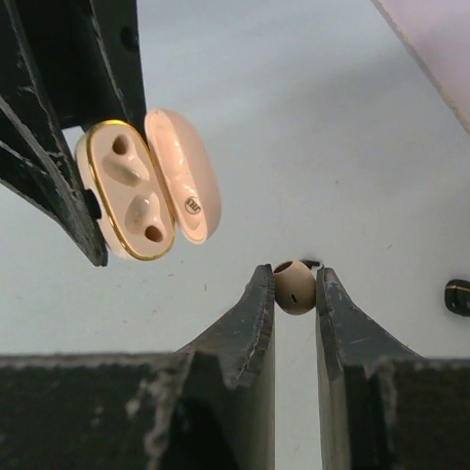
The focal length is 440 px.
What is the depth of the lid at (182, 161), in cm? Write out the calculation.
Real size ≈ 4.8 cm
Edges: (165, 110), (209, 236)
Size in the image = √((209 - 165)² + (236 - 110)²) = 133 px
Distance = focal length · real size / size in the image = 440 · 4.8 / 133 = 15.9 cm
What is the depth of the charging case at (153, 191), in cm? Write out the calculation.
Real size ≈ 4.7 cm
Edges: (130, 126), (172, 245)
Size in the image = √((172 - 130)² + (245 - 126)²) = 126 px
Distance = focal length · real size / size in the image = 440 · 4.7 / 126 = 16.4 cm
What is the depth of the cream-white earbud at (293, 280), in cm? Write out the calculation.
Real size ≈ 1.7 cm
Edges: (292, 261), (297, 314)
Size in the image = √((297 - 292)² + (314 - 261)²) = 53 px
Distance = focal length · real size / size in the image = 440 · 1.7 / 53 = 14.1 cm
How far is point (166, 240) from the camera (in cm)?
17.0
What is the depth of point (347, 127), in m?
0.597
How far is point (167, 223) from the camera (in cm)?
17.0
